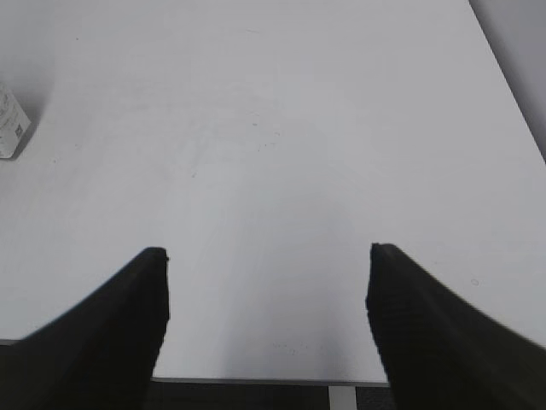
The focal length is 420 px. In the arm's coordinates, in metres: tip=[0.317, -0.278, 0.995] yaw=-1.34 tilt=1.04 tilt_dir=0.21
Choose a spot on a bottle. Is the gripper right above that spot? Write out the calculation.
Bottle: pixel (11, 128)
Spot straight below the gripper: (251, 406)
Offset right in the picture ≈ -0.240 m
Offset up in the picture ≈ 0.244 m
Picture right, in the arm's axes = (cos(yaw), sin(yaw)) = (cos(-1.34), sin(-1.34)) = (0.229, -0.973)
Picture up, in the arm's axes = (-sin(yaw), cos(yaw)) = (0.973, 0.229)
Move = offset right * picture right + offset up * picture up = -0.240 * (0.229, -0.973) + 0.244 * (0.973, 0.229) = (0.182, 0.289) m
Target = tip + move = (0.317, -0.278) + (0.182, 0.289) = (0.499, 0.011) m
Distance to move = sqrt(0.182^2 + 0.289^2) = 0.342 m
Lined up (within 0.02 m)? 0.342 >= 0.02, so no
